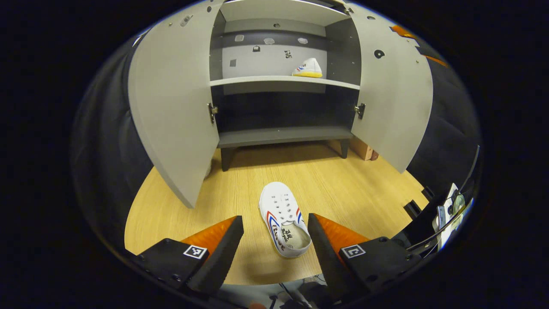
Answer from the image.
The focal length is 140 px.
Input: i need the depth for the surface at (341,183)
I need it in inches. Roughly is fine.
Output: Roughly 15 in.
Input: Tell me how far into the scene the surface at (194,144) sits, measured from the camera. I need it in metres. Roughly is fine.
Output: Roughly 0.23 m from the viewpoint.
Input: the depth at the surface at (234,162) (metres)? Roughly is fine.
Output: The surface at (234,162) sits about 0.48 m away.
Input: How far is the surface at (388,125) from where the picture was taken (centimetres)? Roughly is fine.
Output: 27 cm or so.
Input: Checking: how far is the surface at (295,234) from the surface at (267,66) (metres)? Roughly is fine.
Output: Best guess: 0.70 m.
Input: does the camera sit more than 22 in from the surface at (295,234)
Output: no
